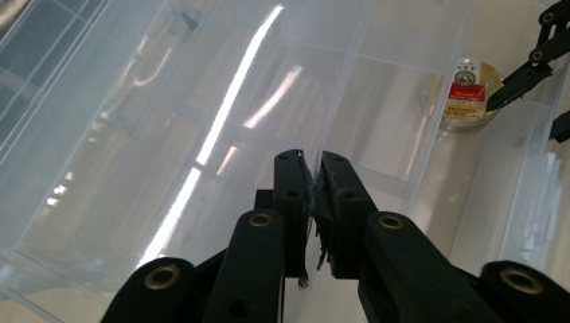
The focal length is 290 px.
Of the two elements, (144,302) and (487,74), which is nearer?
(144,302)

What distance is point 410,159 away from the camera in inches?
11.52

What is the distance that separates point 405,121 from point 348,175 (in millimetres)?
243

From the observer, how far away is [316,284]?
270 mm

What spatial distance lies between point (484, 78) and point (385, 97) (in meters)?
0.092

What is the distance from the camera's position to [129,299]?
5.3 cm

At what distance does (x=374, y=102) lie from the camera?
320 mm

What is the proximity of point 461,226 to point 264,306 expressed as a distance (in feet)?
0.890

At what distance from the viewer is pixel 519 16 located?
319 mm

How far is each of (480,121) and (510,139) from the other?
1.65 inches

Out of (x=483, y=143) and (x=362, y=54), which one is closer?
(x=483, y=143)

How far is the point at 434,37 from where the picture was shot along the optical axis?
332 millimetres

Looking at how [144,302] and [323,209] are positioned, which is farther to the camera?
[323,209]

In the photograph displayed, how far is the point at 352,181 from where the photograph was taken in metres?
0.090

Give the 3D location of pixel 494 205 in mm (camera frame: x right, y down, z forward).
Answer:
(191, 40, 264)

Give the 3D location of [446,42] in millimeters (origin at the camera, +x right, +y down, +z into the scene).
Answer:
(182, -134, 326)

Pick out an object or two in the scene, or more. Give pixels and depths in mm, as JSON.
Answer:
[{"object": "box", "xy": [464, 94], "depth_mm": 274}]

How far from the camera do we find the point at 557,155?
267 mm
